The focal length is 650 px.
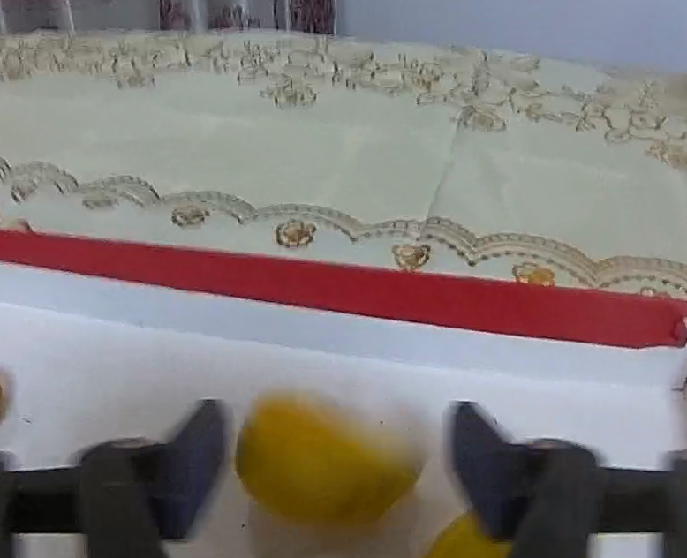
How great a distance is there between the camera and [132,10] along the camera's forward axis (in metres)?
0.944

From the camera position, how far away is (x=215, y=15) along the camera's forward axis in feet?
3.632

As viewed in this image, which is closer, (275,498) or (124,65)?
(275,498)

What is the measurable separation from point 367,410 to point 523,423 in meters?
0.050

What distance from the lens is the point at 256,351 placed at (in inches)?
8.94

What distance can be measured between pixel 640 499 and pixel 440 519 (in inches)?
4.05

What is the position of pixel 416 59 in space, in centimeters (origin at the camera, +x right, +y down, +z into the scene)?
(5.3, -15.7, 45.4)

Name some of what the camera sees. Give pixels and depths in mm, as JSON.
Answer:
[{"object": "blurred yellow fruit", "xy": [324, 461], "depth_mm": 132}, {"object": "shallow red tray", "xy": [305, 273], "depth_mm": 216}]

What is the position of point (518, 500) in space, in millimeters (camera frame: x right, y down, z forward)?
(26, 33, 91)

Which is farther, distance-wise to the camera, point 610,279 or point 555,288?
point 610,279

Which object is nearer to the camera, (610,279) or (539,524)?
(539,524)

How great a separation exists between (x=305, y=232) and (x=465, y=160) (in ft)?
0.347

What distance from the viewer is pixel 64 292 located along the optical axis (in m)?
0.238

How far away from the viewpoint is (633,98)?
415mm

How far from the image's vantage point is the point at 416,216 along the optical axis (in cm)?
30.1

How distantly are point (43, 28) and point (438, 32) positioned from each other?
67.6cm

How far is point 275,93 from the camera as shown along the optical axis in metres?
0.408

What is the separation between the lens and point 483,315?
21.0cm
